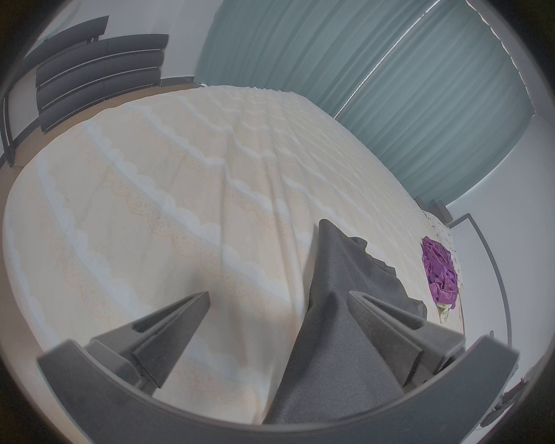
How far are point (x=170, y=149) and point (x=401, y=166) from each other?
[A] 73 inches
[B] 108 inches
[C] 49 inches
[D] 161 inches
A
does point (x=170, y=149) exceed 10 inches in distance from the camera
[A] Yes
[B] No
B
Estimate the camera's range to point (x=338, y=208).
[A] 9 inches
[B] 27 inches
[C] 16 inches
[D] 6 inches
A
Which is at a greater distance from the camera, point (x=401, y=166) or point (x=216, y=255)?
[A] point (x=401, y=166)
[B] point (x=216, y=255)
A
What's the camera's distance to point (x=174, y=185)?
[A] 7 inches
[B] 5 inches
B
